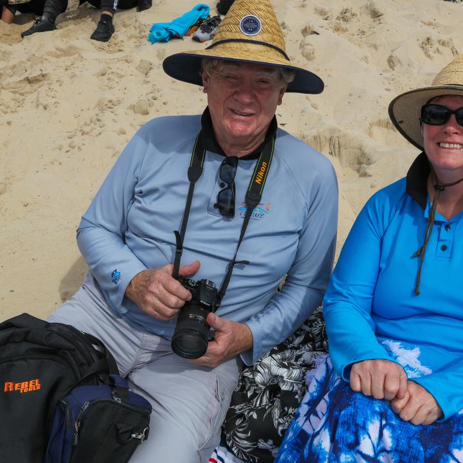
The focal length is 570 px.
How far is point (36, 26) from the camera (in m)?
5.61
